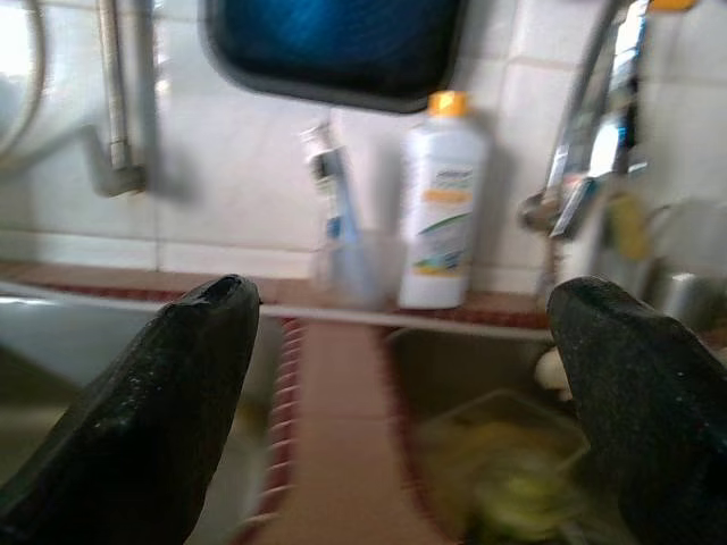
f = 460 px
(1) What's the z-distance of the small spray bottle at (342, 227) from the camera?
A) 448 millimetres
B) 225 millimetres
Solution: A
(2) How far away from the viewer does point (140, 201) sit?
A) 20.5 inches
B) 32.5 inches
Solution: A
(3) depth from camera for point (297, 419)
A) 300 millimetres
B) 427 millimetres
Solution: A
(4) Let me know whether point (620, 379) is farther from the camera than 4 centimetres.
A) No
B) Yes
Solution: B
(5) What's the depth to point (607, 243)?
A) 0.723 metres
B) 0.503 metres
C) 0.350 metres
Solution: B
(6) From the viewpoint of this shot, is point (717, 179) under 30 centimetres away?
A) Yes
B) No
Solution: B
